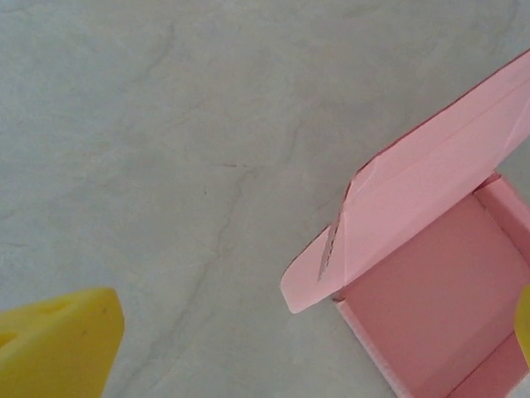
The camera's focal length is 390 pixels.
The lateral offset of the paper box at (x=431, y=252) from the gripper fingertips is 9.0 centimeters right.
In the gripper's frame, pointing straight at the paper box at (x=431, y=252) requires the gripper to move down.
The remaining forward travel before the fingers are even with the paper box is 17.5 centimeters.
